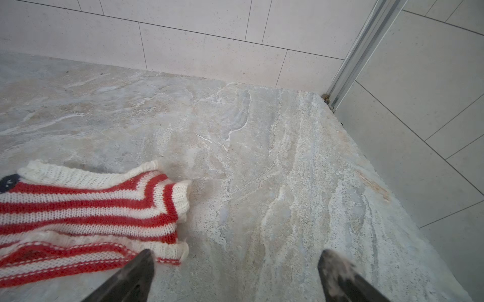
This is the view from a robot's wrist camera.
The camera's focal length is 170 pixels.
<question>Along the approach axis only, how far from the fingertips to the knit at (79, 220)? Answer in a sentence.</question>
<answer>The remaining forward travel before the fingers are even with the knit at (79, 220) is 5.8 cm.</answer>
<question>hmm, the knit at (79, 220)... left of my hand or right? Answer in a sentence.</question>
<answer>To reach the knit at (79, 220), the hand has to go left.</answer>
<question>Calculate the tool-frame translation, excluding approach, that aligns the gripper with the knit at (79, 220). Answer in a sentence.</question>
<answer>Aligning the claw with the knit at (79, 220) in gripper coordinates takes 14.0 cm to the left and 2.8 cm down.</answer>
